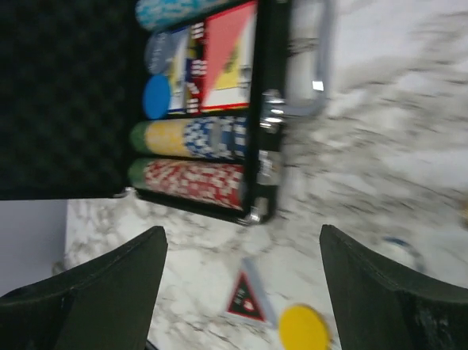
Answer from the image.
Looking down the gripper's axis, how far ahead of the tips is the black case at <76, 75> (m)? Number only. 0.24
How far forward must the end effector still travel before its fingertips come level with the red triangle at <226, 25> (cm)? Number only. 22
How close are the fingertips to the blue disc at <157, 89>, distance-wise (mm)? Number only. 270
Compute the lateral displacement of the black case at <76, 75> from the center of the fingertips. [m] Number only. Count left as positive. 0.19
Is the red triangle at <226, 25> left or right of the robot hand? left
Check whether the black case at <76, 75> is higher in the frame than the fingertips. yes
